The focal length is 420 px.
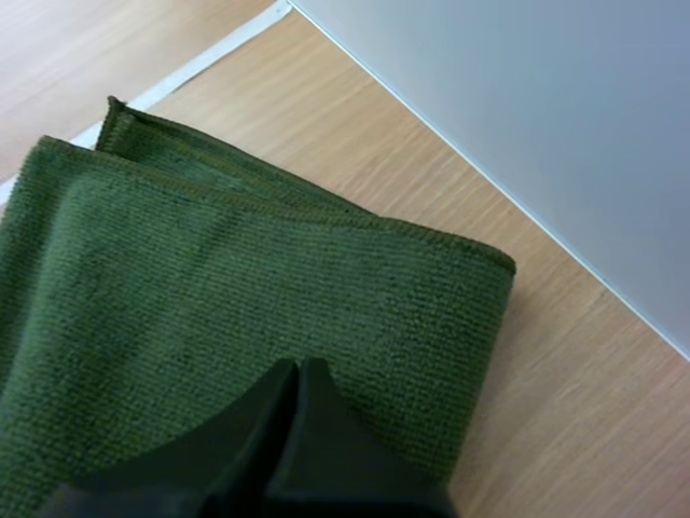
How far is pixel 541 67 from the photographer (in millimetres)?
106

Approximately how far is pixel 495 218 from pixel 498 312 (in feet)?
0.162

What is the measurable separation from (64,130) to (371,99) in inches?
6.31

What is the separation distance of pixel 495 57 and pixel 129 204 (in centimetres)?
12.6

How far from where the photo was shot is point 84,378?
124 mm

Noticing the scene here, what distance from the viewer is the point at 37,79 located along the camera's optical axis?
234 mm

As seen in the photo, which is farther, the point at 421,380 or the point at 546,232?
the point at 546,232

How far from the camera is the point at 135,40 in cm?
23.1

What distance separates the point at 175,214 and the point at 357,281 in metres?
0.067

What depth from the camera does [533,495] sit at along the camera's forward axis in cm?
12.3

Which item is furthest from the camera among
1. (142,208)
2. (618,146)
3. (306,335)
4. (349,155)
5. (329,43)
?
(329,43)

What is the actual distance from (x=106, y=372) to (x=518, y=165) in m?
0.149

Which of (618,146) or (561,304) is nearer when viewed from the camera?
(618,146)

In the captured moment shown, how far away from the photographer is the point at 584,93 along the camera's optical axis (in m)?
0.099

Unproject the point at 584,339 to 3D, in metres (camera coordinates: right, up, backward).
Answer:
(0.078, -0.025, -0.137)

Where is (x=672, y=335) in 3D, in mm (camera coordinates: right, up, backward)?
(102, -23, -131)

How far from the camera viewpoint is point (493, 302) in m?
0.119

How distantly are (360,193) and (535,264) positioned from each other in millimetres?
72

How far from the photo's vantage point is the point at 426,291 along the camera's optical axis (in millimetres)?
117

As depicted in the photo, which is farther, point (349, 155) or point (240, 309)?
point (349, 155)

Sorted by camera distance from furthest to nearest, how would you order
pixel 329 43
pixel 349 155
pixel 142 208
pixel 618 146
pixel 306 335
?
1. pixel 329 43
2. pixel 349 155
3. pixel 142 208
4. pixel 306 335
5. pixel 618 146

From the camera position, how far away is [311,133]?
187mm

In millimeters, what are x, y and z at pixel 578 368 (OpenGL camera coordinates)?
(74, -34, -134)
